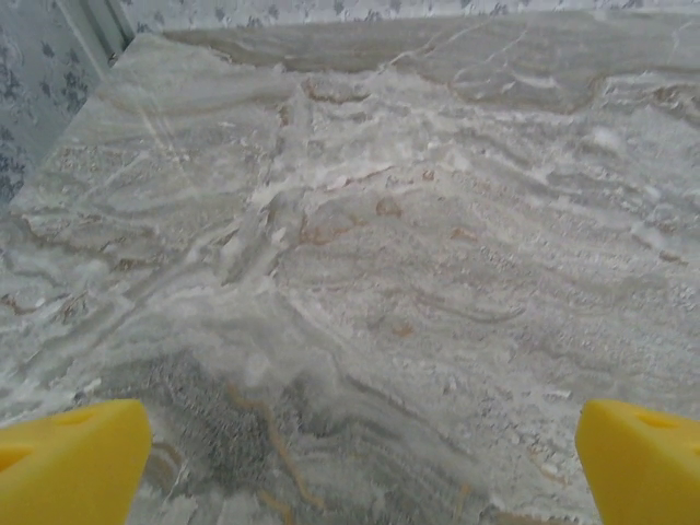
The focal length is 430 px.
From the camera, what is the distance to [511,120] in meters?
0.27

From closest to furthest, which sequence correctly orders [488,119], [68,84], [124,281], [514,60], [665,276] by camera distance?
[665,276] < [124,281] < [488,119] < [514,60] < [68,84]

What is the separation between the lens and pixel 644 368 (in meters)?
0.17

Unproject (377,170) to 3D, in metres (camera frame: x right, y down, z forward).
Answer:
(0.013, -0.055, 0.256)

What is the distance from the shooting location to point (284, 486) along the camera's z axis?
6.21 inches

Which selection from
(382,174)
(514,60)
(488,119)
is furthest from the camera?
(514,60)

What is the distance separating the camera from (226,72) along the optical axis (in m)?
0.34

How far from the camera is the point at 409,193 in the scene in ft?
0.79

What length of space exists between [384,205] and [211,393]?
13.0 cm

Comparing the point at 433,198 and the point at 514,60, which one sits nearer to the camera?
the point at 433,198

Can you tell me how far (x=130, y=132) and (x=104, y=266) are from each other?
4.74 inches

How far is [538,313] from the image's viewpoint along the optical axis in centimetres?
19.1

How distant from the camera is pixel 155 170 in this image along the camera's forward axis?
0.27 meters

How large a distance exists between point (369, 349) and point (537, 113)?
7.70 inches

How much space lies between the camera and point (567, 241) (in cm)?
21.3

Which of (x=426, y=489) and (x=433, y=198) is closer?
(x=426, y=489)

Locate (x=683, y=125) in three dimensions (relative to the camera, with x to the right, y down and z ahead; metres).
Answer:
(0.198, -0.084, 0.257)

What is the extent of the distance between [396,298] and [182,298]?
106 mm

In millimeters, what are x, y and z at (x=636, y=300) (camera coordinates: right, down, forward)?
(126, 17, 191)

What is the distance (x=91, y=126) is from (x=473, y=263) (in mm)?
287

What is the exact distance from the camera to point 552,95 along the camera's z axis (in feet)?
0.94

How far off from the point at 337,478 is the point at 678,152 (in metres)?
0.26

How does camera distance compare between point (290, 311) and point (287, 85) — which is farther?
point (287, 85)
